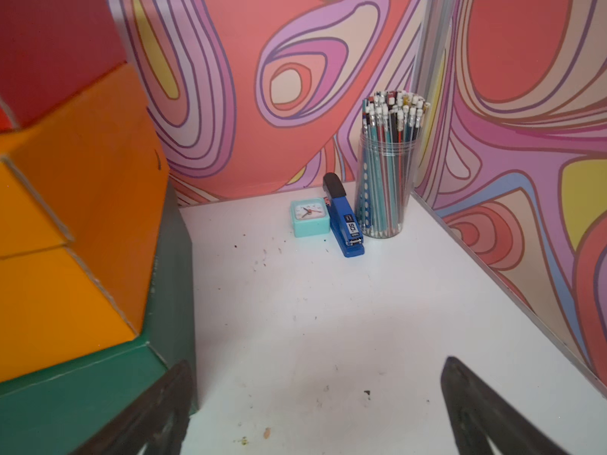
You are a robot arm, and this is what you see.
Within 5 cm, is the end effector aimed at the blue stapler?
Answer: No
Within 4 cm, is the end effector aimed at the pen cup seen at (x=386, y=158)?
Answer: No
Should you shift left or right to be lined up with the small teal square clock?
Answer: left
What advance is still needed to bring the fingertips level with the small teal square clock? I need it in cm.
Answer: 33.3
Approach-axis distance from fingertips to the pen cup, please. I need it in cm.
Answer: 28.3
